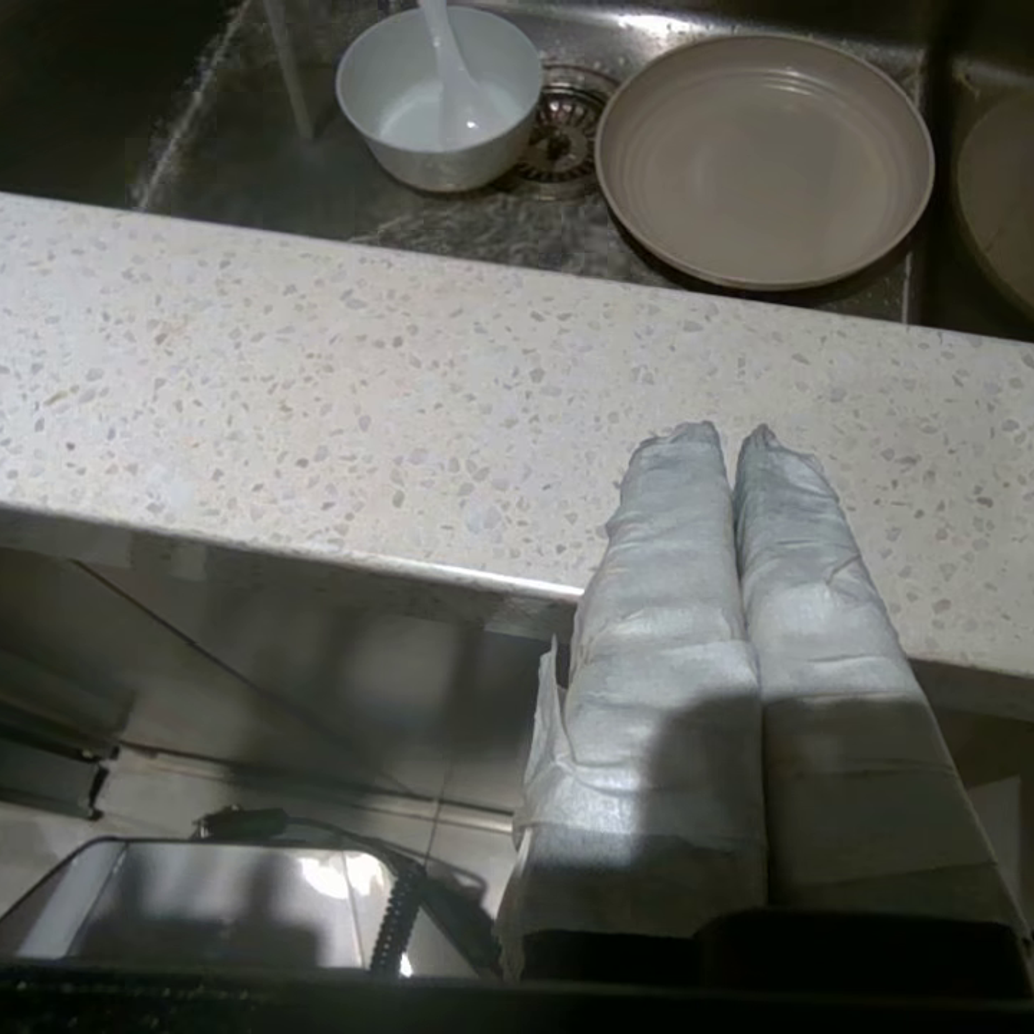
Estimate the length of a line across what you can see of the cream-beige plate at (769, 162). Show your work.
Physical size ≈ 19.7 cm
Edge pixels: (598, 162), (934, 162)
Size in the image = 934 − 598 = 336 px
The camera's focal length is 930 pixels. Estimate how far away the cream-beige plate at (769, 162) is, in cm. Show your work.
Depth = focal length × physical size ÷ size in the image = 930 × 19.7 ÷ 336 = 54.5 cm
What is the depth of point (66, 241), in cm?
27.7
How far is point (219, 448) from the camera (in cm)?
25.0
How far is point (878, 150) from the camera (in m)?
0.56
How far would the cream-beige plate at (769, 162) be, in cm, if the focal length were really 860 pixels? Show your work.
Depth = focal length × physical size ÷ size in the image = 860 × 19.7 ÷ 336 = 50.4 cm
